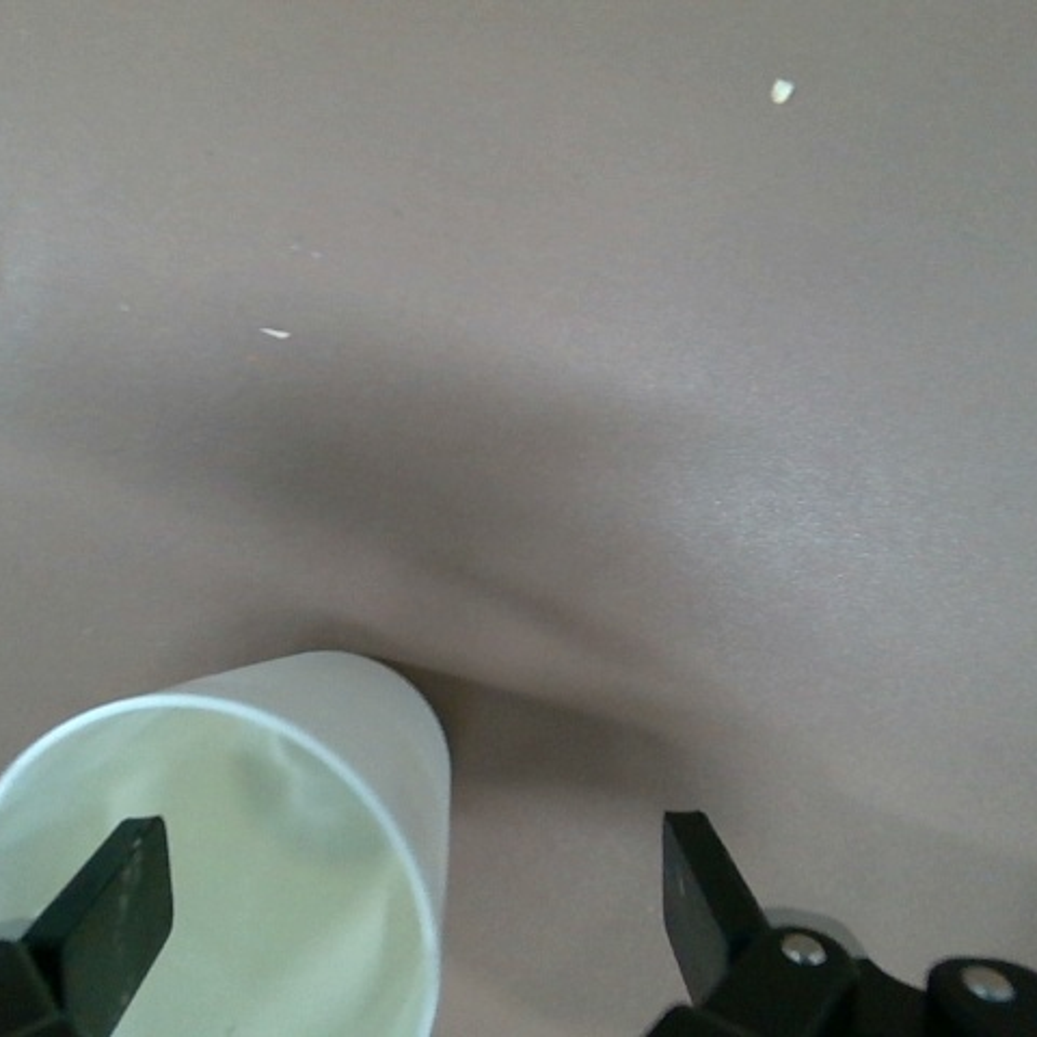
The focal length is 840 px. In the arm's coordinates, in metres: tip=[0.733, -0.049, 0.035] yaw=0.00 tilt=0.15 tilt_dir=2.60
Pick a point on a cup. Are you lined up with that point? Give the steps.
Cup: pixel (290, 772)
Spot straight below the gripper: (434, 787)
Offset right in the image ~ -0.037 m
Offset up in the image ~ -0.002 m
Image right, in the arm's axes = (cos(yaw), sin(yaw)) = (cos(0.00), sin(0.00)) = (1.000, 0.000)
Image up, in the arm's axes = (-sin(yaw), cos(yaw)) = (0.000, 1.000)
Move = offset right * image right + offset up * image up = -0.037 * (1.000, 0.000) + (-0.002) * (0.000, 1.000) = (-0.037, -0.002) m
Goal = tip + move = (0.733, -0.049) + (-0.037, -0.002) = (0.696, -0.051) m
Distance to move = sqrt((-0.037)**2 + (-0.002)**2) = 0.037 m
Lined up (within 0.02 m)? 0.037 >= 0.02, so no
